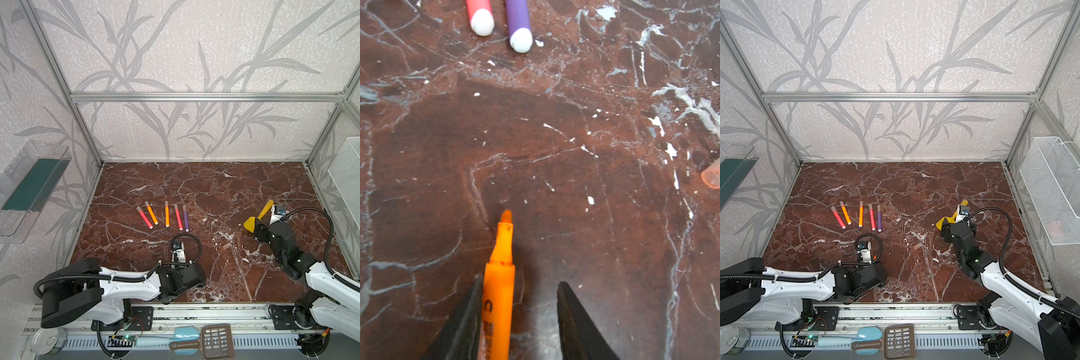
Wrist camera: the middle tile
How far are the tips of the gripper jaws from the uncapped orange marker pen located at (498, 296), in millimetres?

11 mm.

